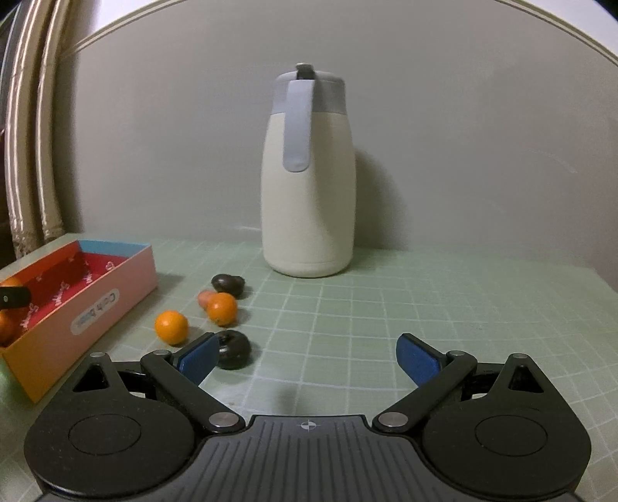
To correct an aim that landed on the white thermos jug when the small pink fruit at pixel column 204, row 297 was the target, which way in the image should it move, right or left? Left.
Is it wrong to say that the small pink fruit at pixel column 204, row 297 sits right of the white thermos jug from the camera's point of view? Yes.
